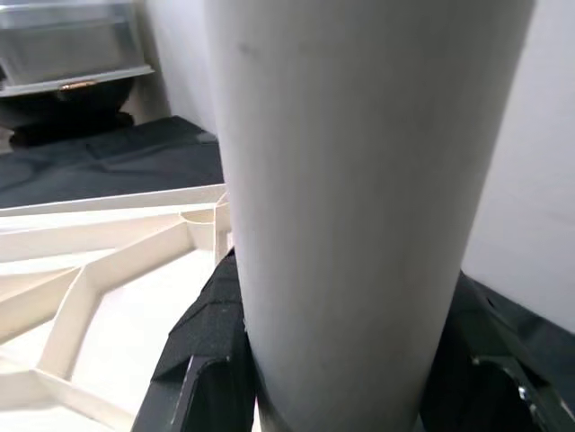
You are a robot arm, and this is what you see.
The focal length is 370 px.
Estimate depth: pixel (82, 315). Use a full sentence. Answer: The range from the camera to pixel (82, 315) is 0.274 meters.
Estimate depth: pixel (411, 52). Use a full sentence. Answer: The range from the camera to pixel (411, 52) is 0.039 meters.
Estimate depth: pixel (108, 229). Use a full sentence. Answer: The range from the camera to pixel (108, 229) is 0.339 meters.
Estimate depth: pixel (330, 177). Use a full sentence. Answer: The range from the camera to pixel (330, 177) is 0.047 meters.
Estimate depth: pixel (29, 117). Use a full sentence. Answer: The range from the camera to pixel (29, 117) is 0.757 meters.
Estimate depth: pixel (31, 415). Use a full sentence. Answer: The range from the camera to pixel (31, 415) is 0.209 meters.
